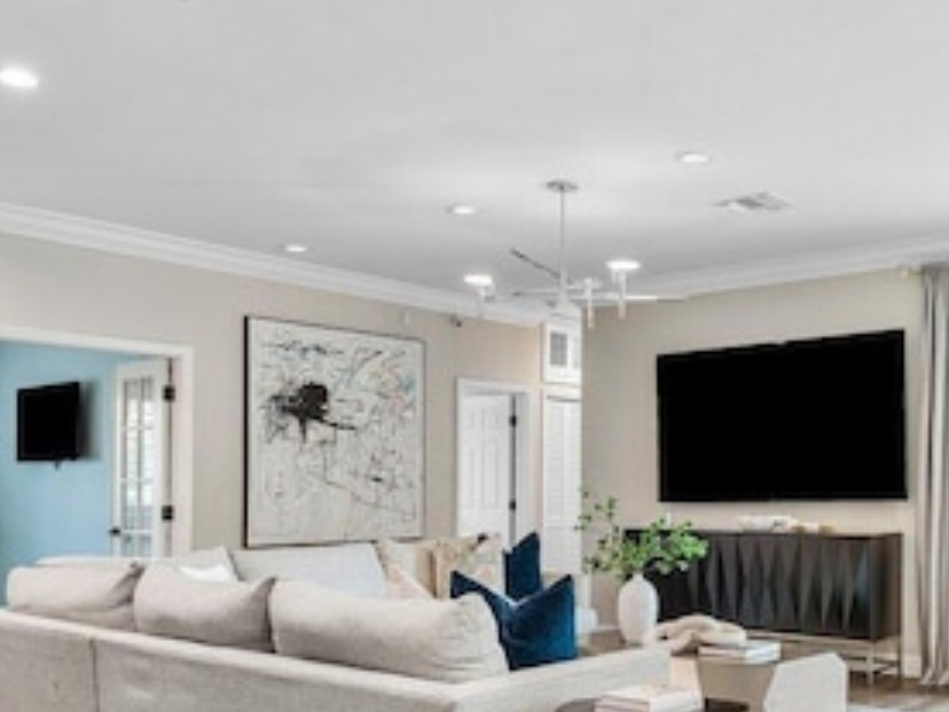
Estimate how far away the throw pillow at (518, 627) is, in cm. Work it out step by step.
Opposite edges: (450, 595), (575, 595)
Real size ~ 37.5 cm
Size in the image = 575 - 450 = 125 px
Focal length ~ 1090 px
Depth = focal length * real size / size in the image = 1090 * 37.5 / 125 = 327.0 cm
